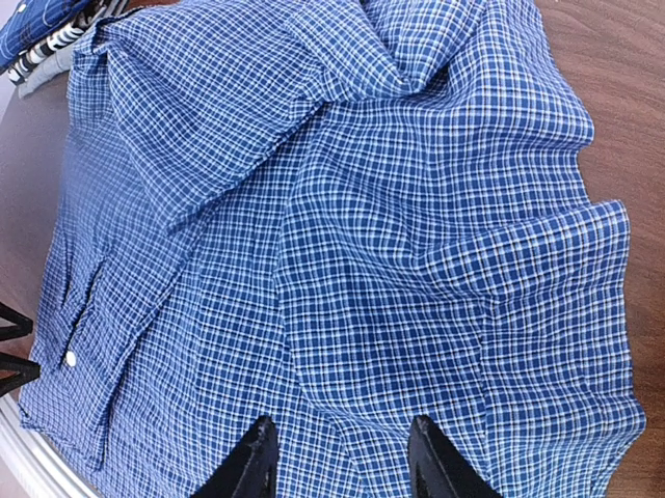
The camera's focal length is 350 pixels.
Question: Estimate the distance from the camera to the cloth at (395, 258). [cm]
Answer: Estimated at 15.2 cm.

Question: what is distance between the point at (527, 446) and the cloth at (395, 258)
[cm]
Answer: Close to 11.4 cm.

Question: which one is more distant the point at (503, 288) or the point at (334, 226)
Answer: The point at (334, 226) is the more distant one.

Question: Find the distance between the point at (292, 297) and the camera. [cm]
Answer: I'd estimate 18.4 cm.

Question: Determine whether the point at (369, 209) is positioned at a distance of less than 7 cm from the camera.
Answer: No.

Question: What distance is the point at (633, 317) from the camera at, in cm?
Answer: Somewhere near 13.9 cm.

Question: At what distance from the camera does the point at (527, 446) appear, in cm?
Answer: Roughly 13.4 cm.

